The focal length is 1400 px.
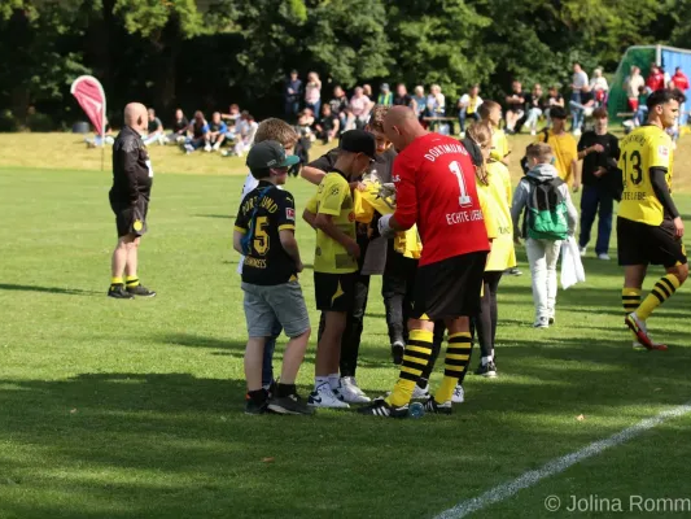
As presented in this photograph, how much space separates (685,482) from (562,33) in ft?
189

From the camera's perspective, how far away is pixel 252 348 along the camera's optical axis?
28.2ft

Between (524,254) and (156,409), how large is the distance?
39.5 feet

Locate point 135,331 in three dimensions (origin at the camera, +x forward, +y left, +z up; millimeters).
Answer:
(12294, 1849, -633)

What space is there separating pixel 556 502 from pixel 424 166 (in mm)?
2476

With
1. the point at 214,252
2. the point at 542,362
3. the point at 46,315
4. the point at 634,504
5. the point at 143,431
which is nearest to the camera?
the point at 634,504

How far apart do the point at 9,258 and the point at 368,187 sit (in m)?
10.0

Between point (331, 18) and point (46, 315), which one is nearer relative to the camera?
point (46, 315)

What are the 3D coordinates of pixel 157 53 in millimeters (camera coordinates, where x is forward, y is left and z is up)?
(61701, 8304, 9078)

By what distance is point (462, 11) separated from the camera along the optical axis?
192 ft

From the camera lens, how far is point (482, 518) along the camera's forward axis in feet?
20.6

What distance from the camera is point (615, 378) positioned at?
10215 mm

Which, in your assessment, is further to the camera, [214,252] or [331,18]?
[331,18]

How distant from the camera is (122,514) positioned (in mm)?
6303

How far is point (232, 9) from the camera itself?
57.4 metres

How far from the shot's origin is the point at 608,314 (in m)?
14.1

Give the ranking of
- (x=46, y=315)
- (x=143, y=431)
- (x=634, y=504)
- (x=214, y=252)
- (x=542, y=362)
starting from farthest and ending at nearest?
(x=214, y=252)
(x=46, y=315)
(x=542, y=362)
(x=143, y=431)
(x=634, y=504)

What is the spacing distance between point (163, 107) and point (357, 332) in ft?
174

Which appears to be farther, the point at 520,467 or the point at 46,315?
the point at 46,315

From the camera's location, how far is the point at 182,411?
28.4ft

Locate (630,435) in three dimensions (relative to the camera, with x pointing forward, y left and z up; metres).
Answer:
(8.13, -1.66, -1.02)

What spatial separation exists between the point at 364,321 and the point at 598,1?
50.8 metres

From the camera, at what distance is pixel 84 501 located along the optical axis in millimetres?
6512
